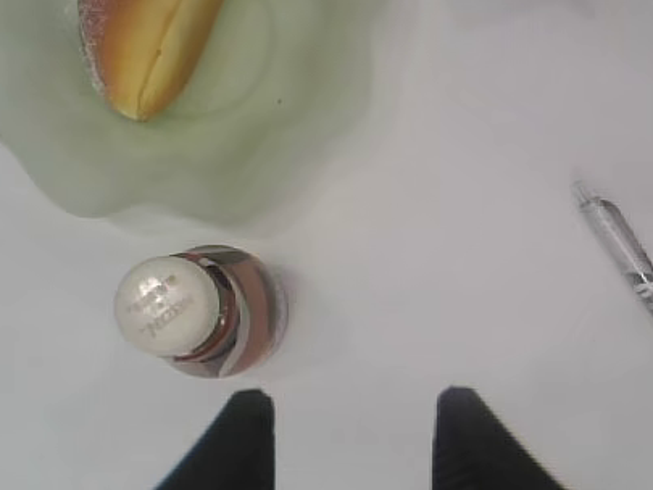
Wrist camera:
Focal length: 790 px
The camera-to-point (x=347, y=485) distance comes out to 40.5 cm.
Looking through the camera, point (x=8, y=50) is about 39.9 cm away.
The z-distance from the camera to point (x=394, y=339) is 41.1 cm.
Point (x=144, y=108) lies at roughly 38.9 cm from the camera.
